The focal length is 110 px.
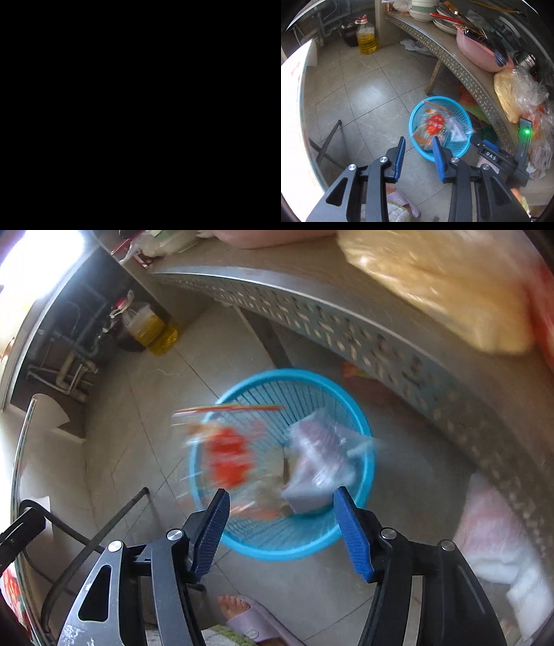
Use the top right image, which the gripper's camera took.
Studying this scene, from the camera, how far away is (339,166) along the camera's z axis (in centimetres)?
39.6

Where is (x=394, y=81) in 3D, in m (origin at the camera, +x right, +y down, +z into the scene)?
(-0.150, -0.214, 0.654)

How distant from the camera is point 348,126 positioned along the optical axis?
50.3 cm

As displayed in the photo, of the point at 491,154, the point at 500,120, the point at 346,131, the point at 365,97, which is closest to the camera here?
the point at 491,154

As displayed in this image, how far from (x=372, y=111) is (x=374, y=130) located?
11.1cm

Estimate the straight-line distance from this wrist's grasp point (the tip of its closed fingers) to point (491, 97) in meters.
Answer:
0.286

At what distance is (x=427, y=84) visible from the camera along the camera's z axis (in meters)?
0.680

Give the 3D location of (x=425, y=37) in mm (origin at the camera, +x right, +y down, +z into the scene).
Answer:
(33, -322, 355)

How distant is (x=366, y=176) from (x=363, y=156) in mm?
500

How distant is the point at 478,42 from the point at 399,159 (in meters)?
0.322

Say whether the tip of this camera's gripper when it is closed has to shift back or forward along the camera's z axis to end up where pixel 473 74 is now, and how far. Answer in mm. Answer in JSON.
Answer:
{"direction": "forward", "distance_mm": 161}

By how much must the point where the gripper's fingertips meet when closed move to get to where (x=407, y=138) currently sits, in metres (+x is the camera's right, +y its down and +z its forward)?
(-0.054, 0.087, 0.411)

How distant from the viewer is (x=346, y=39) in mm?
629

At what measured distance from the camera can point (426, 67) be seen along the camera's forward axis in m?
0.739

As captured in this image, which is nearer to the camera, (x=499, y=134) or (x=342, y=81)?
(x=499, y=134)

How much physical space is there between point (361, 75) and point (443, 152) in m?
0.753

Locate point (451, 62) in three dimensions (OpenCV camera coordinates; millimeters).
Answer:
(121, -186, 328)

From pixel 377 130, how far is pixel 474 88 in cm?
48.8

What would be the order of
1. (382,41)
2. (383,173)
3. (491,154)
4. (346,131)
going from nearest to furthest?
(383,173) < (491,154) < (346,131) < (382,41)

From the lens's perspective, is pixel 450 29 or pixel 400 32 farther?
pixel 400 32

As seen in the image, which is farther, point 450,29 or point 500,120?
point 450,29

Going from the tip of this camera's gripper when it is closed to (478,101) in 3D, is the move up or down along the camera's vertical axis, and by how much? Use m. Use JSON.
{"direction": "up", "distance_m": 0.078}

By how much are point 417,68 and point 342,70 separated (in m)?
0.601

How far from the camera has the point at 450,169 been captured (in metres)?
0.069

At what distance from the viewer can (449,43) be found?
342 mm

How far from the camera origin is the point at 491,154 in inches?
4.57

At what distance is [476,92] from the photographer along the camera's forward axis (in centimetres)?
30.3
